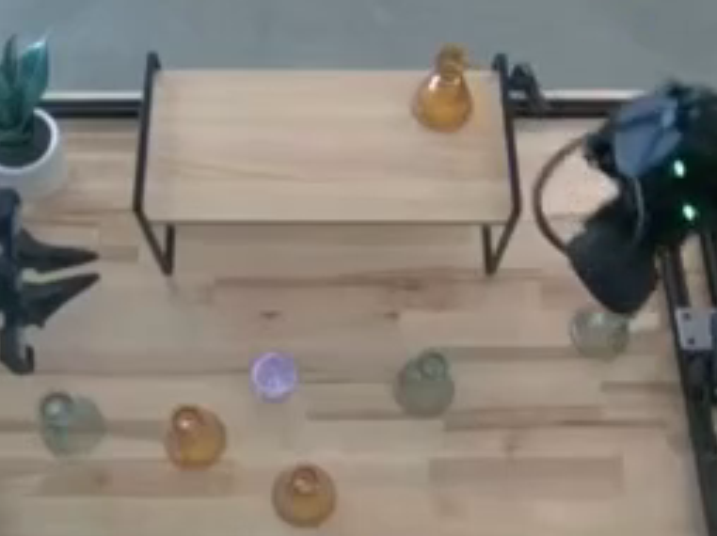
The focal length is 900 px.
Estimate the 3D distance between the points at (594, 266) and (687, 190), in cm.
8.5
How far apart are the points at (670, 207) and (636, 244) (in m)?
0.036
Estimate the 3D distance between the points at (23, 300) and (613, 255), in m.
0.533
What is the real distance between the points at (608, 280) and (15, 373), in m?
0.550
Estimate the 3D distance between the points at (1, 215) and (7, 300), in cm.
9.0
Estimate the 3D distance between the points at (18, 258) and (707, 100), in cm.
64.2
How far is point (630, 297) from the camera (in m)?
0.657
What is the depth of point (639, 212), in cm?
68.9
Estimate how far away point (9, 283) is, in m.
0.884
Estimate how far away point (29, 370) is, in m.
0.867
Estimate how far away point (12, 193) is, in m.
0.908
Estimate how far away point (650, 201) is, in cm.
67.8
